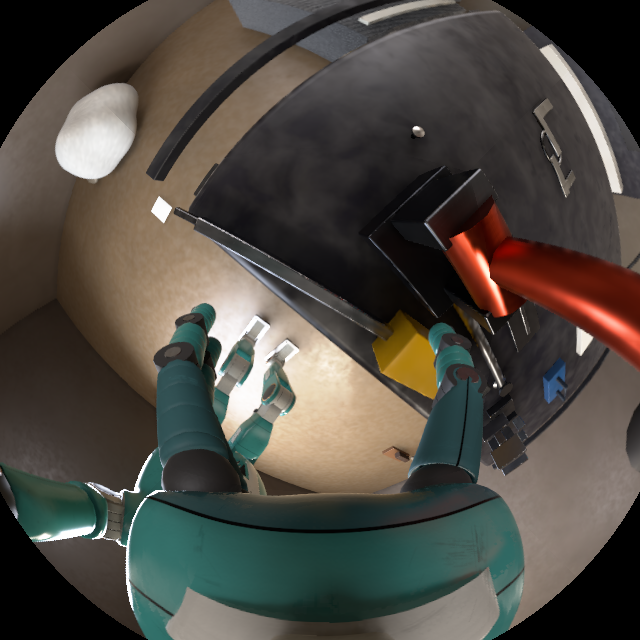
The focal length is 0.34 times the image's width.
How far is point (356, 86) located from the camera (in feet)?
0.40

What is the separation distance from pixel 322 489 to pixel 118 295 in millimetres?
2826

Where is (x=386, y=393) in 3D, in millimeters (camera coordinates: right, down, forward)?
(435, 481, 1333)

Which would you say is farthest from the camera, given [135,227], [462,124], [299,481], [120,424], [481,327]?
[299,481]

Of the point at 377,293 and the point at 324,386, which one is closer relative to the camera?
the point at 377,293

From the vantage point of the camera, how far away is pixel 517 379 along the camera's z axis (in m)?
0.27

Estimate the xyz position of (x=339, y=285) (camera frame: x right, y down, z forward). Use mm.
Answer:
(19, -34, 214)

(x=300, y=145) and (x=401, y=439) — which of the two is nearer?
(x=300, y=145)

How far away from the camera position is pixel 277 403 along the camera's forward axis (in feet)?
2.48

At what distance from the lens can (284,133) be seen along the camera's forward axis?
0.15m

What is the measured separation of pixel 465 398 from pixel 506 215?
246mm

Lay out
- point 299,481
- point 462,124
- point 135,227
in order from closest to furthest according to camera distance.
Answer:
1. point 462,124
2. point 135,227
3. point 299,481

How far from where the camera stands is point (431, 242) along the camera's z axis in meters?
0.10

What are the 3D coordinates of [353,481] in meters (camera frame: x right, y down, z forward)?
(0.373, 1.801, 1.960)

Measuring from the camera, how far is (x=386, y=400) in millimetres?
1361

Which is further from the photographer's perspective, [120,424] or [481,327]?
[120,424]

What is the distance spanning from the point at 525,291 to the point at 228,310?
1.19 meters

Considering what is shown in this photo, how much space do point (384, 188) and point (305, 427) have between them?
5.340ft

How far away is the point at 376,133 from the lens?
147mm

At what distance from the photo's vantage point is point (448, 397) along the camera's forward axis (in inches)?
2.60

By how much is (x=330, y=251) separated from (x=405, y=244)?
0.247 ft

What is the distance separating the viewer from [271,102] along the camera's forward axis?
64.1cm

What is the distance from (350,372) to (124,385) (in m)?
2.05
